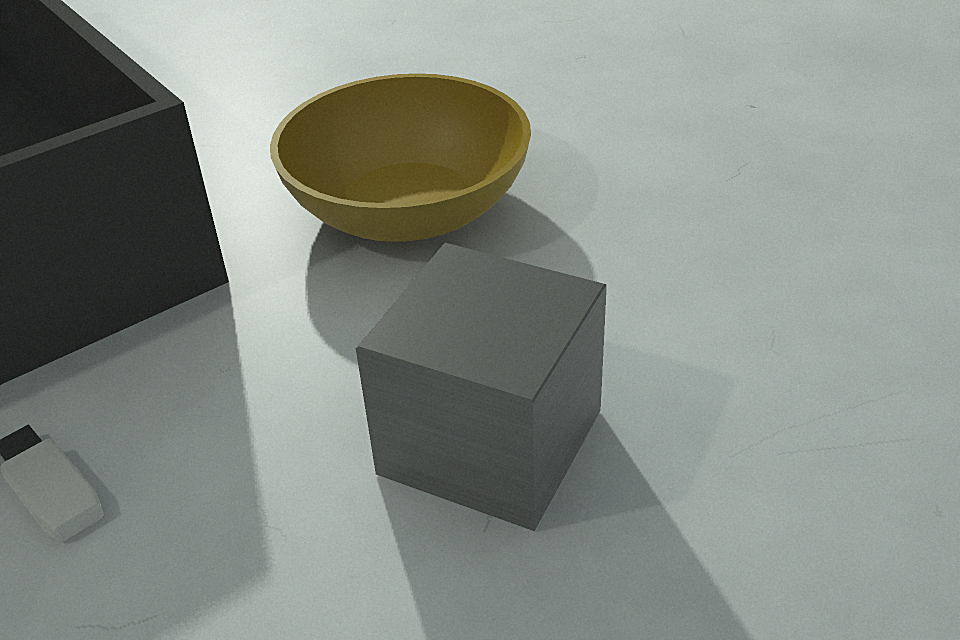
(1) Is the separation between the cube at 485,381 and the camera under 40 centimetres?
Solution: yes
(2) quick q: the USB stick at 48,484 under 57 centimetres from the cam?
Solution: yes
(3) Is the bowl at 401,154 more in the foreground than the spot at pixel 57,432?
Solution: no
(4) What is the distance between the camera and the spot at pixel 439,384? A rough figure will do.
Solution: I'd estimate 27 centimetres.
